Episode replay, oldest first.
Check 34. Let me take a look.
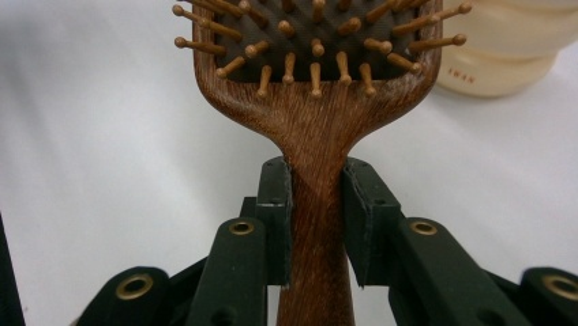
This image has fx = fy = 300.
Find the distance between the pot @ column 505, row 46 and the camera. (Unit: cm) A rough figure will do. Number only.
18

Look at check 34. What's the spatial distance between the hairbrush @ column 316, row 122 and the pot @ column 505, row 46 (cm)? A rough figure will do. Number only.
16

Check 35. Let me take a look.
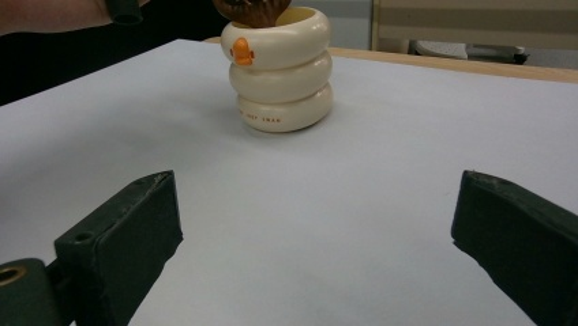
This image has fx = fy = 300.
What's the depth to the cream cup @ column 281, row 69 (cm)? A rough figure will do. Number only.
26

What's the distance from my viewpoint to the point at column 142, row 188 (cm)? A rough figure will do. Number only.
8

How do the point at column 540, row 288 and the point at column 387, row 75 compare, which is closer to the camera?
point at column 540, row 288

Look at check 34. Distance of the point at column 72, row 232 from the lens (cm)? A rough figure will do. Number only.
16

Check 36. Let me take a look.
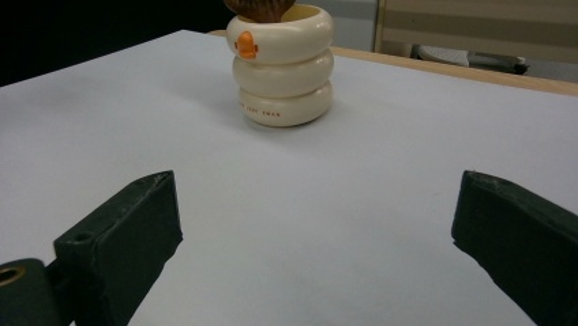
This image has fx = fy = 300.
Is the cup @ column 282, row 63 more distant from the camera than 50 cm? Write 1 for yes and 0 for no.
0

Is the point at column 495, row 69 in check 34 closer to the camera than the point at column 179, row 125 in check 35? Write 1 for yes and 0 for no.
1

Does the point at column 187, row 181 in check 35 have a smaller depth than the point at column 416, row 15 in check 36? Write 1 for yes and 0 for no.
1

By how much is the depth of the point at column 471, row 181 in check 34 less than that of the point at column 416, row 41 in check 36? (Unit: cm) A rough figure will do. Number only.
119

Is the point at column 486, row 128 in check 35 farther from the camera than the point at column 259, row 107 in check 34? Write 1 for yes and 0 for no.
1

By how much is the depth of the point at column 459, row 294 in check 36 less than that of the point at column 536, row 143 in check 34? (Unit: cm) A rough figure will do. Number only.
3

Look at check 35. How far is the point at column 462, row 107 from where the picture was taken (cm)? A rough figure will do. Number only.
30

